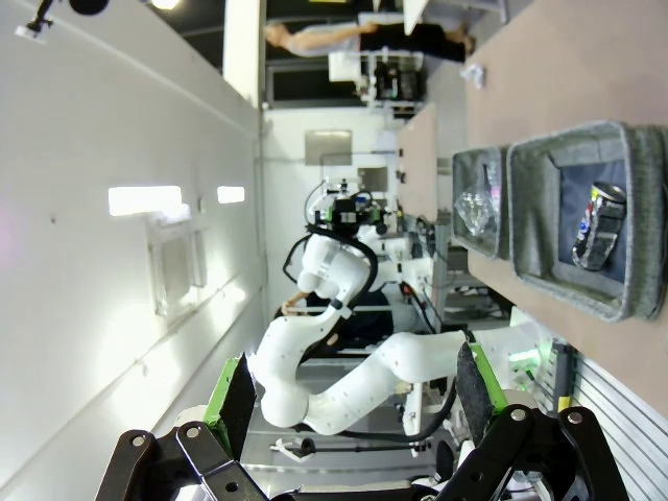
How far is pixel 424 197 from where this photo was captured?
199.1 centimetres

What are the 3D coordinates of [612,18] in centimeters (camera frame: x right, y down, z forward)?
(37.0, -31.8, 32.9)

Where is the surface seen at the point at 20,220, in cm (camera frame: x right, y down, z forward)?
(-141.6, -17.2, 131.4)

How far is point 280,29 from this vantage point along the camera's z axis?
2.898 metres

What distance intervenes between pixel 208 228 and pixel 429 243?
2.520m

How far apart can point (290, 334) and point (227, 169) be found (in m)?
3.833

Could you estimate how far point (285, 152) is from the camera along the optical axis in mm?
5982

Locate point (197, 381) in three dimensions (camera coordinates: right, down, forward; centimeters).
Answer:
(-120.3, 110.0, 315.9)

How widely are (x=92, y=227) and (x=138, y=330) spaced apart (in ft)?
2.608

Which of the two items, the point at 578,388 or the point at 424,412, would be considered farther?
the point at 424,412

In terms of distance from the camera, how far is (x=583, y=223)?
426 millimetres

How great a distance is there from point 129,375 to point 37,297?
93.0 centimetres

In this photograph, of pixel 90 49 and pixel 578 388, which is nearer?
pixel 578 388

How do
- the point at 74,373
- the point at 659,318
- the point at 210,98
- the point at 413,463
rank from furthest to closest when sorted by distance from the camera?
the point at 210,98, the point at 413,463, the point at 74,373, the point at 659,318

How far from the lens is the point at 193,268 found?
10.889 feet

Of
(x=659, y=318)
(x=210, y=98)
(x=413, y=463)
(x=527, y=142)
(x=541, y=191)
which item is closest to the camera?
(x=659, y=318)

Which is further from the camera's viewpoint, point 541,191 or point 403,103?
point 403,103

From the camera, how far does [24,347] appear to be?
1.288 meters

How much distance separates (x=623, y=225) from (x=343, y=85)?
20.262 ft

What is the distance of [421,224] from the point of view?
83.12 inches

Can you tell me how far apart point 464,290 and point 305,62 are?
5.218 m

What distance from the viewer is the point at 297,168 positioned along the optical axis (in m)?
6.023

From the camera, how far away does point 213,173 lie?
12.902ft
